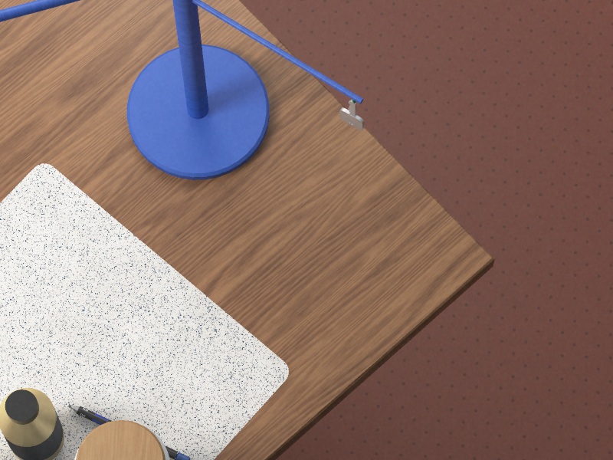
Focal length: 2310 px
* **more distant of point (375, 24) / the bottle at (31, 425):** point (375, 24)
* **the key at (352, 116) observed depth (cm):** 208
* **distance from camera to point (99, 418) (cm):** 224
